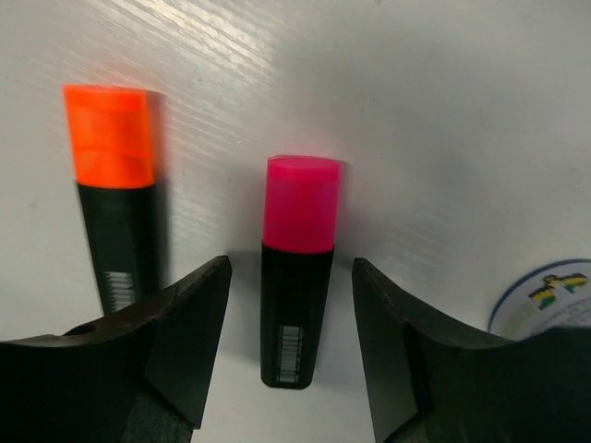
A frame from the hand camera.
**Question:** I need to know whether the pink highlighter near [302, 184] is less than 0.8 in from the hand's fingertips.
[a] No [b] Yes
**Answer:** a

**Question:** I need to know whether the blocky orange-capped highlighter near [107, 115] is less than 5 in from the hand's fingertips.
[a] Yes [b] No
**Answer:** a

